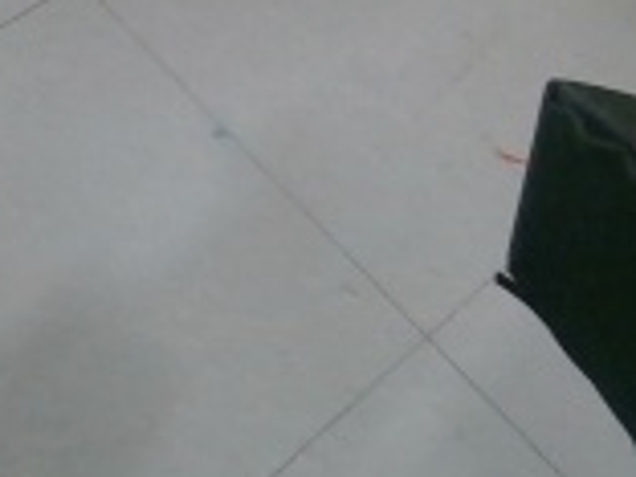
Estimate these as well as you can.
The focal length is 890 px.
**Question:** Given the spot at <356, 18> and the spot at <397, 348>, return the one farther from the camera.
**Answer:** the spot at <356, 18>

**Question:** In this photo, does the spot at <95, 311> lie less than 6 centimeters from the point the shot was taken from? (yes/no)
**Answer:** no

**Question:** How far off is the spot at <548, 10> from whoever took this picture? Roughly is fine.
**Answer:** 19 centimeters

**Question:** I'm wondering how far the spot at <356, 18> is from the spot at <385, 112>. Roughly is fine.
**Answer:** 2 centimeters

**Question:** Camera-to-spot at <140, 450> range? Roughly is fine.
**Answer:** 13 centimeters

